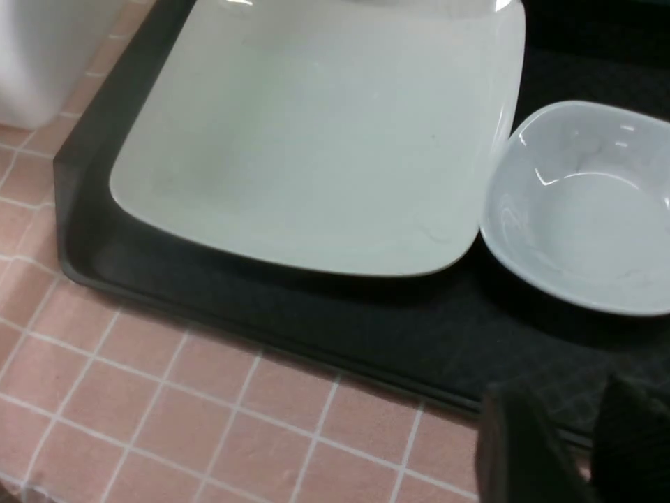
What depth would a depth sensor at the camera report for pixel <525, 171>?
0.398 meters
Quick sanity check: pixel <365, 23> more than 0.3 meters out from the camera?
yes
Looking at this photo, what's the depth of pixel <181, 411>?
0.359 meters
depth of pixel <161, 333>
0.382 meters
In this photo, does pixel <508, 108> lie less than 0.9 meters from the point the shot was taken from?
yes
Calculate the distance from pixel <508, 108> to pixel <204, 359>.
0.251 meters
